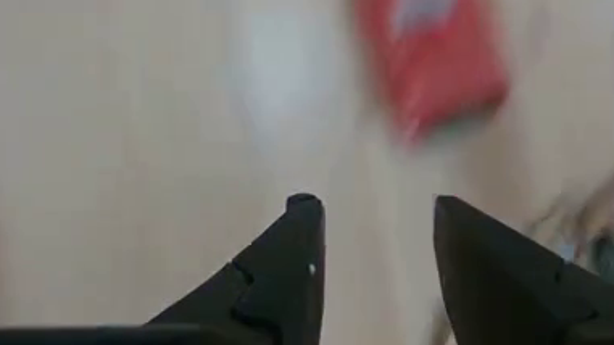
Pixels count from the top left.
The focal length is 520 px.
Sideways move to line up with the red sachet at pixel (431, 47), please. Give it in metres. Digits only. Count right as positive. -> 0.033
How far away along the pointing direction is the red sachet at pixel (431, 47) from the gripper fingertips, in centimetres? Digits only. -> 12.9
